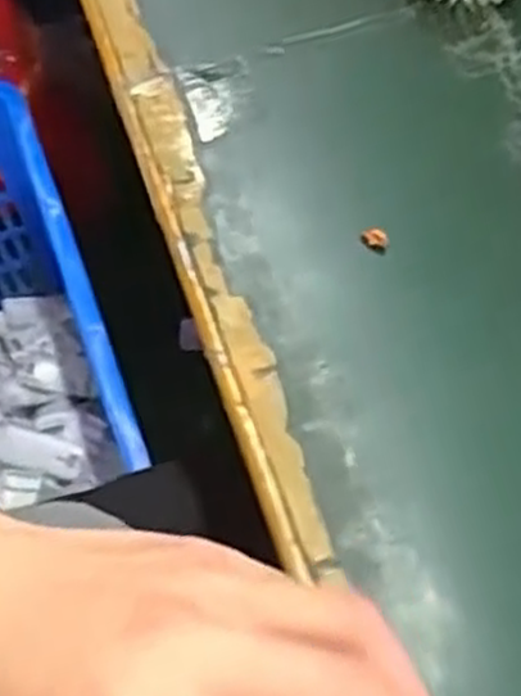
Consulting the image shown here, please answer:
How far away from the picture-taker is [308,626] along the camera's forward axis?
0.757 feet

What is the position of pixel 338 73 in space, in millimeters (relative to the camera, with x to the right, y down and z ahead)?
(42, -147, 511)

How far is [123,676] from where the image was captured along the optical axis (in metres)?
0.217

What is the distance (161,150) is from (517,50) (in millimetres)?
200

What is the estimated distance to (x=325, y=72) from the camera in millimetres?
511

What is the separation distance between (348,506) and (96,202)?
33.01 inches

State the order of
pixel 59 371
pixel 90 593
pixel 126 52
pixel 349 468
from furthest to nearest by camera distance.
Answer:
pixel 59 371
pixel 126 52
pixel 349 468
pixel 90 593

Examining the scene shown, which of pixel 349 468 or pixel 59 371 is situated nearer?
pixel 349 468

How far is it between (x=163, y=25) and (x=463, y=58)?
0.168m

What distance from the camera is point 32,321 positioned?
1145 millimetres

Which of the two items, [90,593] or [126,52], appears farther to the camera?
[126,52]

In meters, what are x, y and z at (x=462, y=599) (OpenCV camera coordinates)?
(0.085, 0.105, 0.396)

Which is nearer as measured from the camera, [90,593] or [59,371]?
[90,593]

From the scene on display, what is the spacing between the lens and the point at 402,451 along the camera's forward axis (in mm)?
420

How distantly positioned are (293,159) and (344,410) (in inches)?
5.58

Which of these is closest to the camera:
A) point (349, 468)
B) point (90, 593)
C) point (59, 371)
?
point (90, 593)

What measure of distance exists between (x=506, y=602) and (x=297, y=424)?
11.8 cm

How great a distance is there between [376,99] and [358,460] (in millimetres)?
201

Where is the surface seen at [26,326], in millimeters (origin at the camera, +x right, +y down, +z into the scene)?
(-275, -25, 1135)

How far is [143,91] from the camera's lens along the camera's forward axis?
1.691ft

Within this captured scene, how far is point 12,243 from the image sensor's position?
1.087 meters

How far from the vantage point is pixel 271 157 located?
19.37 inches

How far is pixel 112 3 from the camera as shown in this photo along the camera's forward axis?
54.8cm
